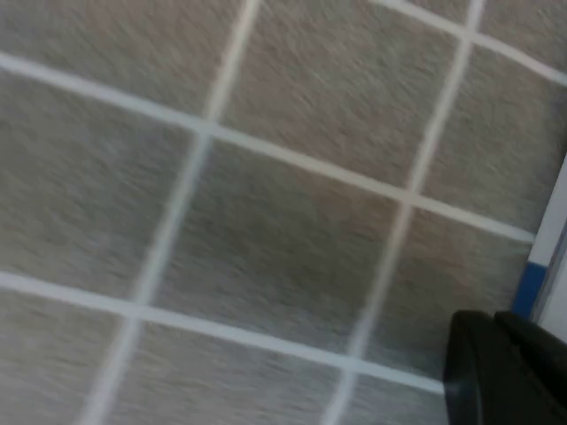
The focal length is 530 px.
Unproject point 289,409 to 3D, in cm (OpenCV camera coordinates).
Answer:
(0.2, 4.5, 12.7)

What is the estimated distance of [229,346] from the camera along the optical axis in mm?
124

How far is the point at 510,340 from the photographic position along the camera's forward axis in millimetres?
97

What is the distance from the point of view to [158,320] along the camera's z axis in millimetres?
121

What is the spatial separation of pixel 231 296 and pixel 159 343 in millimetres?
19

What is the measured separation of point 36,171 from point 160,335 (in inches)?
1.75

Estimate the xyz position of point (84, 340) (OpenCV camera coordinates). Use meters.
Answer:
(-0.043, 0.026, 0.118)

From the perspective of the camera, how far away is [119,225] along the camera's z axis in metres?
0.119

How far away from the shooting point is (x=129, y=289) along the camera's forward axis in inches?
4.70

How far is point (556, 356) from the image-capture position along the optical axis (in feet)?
0.296

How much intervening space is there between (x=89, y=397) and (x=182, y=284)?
31 mm

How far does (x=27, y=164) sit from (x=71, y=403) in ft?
0.173

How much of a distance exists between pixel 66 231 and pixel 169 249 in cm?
2.2

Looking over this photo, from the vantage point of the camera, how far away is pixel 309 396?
0.420 feet

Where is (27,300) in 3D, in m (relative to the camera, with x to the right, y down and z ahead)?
(-0.054, 0.017, 0.115)

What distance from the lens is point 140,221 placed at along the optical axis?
12.0 cm

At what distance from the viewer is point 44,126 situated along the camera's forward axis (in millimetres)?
115

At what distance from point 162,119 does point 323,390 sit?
74mm
